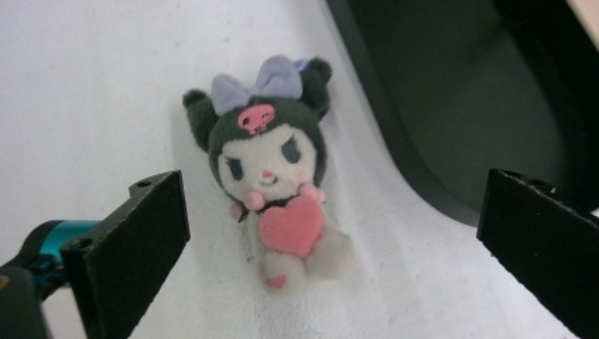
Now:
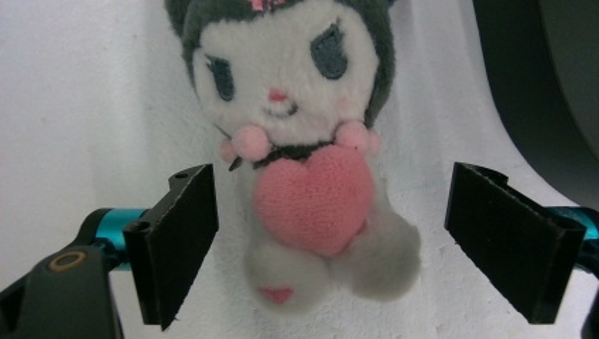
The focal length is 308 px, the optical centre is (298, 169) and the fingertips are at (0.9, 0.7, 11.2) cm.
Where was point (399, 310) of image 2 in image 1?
[360, 311]
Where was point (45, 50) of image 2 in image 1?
[105, 162]
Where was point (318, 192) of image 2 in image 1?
[293, 219]
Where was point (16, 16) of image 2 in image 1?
[86, 144]
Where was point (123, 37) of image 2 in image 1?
[157, 150]
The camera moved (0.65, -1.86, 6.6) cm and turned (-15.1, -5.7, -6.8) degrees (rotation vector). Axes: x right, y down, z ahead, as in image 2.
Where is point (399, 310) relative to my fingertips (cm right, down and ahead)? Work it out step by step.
Match in image 1: (360, 311)
Lens distortion: small
With the camera's turn undone = (360, 311) rotated by (15.1, 5.7, 6.8) degrees = (374, 231)
Disparity in y = 231 − 310 = -79 px
Pixels from centre = 231 − 169 = 62 px
Depth = (focal length × move down − pixels from centre × move ahead) / disparity = (308 × (-1.86) − 62 × 6.6) / (-79) = (-572.88 − 409.2) / (-79) = -982.08 / (-79) = 12.4 cm
Right of the camera = (x − centre x) × depth / focal length = (399 − 298) × 12.4 / 308 = 4.1 cm
Down from the camera = (y − centre y) × depth / focal length = (310 − 169) × 12.4 / 308 = 5.7 cm
From the fingertips = (right, down, depth) − fingertips = (4.1, 5.7, 12.4) − (0.9, 0.7, 11.2) = (3.2, 5.0, 1.2) cm
If I closed now, would that point be between the fingertips? no
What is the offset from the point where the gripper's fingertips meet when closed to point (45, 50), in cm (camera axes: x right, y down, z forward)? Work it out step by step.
Match in image 1: (105, 162)
Lens distortion: small
With the camera's turn undone = (105, 162) rotated by (15.1, 5.7, 6.8) degrees = (144, 60)
Disparity in x = 144 − 45 = 99 px
Pixels from centre = 144 − 298 = -154 px
Depth = (focal length × move right − pixels from centre × move ahead) / disparity = (308 × 0.65 − (-154) × 6.6) / 99 = (200.2 − (-1016.4)) / 99 = 1216.6 / 99 = 12.3 cm
Right of the camera = (x − centre x) × depth / focal length = (45 − 298) × 12.3 / 308 = -10.1 cm
Down from the camera = (y − centre y) × depth / focal length = (50 − 169) × 12.3 / 308 = -4.8 cm
From the fingertips = (right, down, depth) − fingertips = (-10.1, -4.8, 12.3) − (0.9, 0.7, 11.2) = (-11.0, -5.5, 1.1) cm
If I closed now, would that point be between the fingertips? no
